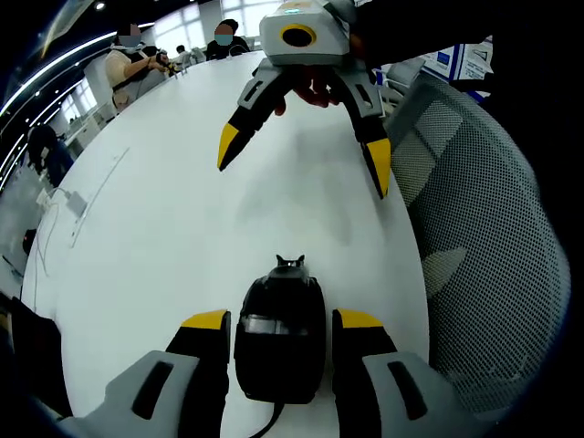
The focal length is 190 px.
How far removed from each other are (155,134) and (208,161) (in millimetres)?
268

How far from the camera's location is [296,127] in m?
0.313

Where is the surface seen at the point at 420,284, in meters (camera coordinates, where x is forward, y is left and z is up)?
(0.159, -0.137, -0.064)

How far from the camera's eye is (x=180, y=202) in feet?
0.768

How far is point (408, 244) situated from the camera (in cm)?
18.4

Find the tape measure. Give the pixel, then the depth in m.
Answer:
(282, 343), 0.071 m

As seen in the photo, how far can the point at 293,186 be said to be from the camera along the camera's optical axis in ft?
0.770

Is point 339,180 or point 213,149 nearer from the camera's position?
point 339,180

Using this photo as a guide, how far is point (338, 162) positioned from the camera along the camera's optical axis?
0.840 ft

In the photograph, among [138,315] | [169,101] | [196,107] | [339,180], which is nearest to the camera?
[138,315]

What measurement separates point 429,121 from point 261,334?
325mm

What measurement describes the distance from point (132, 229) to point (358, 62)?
340 mm

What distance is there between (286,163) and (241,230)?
0.115 metres

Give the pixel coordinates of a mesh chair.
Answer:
(475, 228)

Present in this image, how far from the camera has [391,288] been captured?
16.0cm

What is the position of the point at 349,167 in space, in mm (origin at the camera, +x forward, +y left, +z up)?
(251, -85, 76)

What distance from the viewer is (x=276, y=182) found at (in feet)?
0.787

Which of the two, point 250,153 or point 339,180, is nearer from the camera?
point 339,180

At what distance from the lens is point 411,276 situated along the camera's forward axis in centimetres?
16.5
